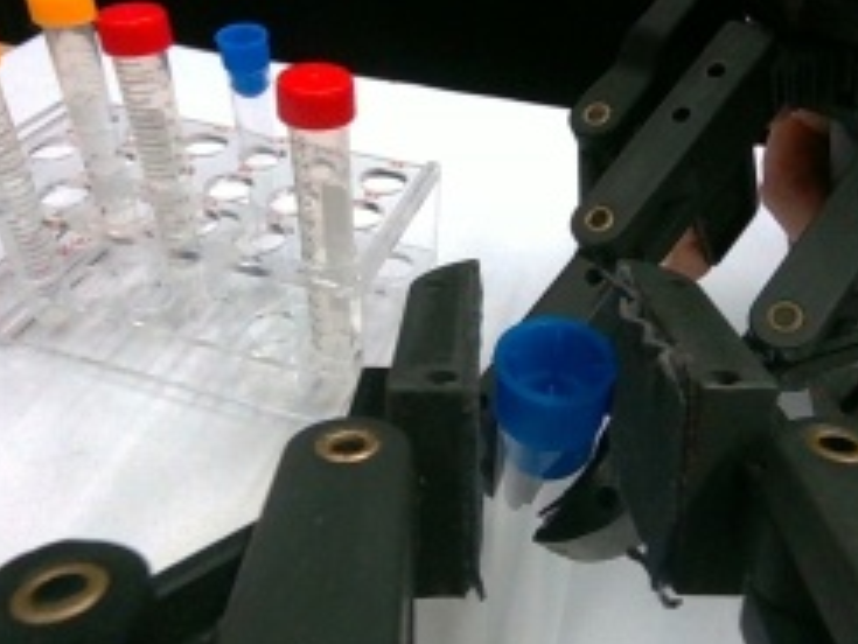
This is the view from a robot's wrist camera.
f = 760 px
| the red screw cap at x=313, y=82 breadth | 0.8 inches |
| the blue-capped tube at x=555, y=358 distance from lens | 4.3 inches |
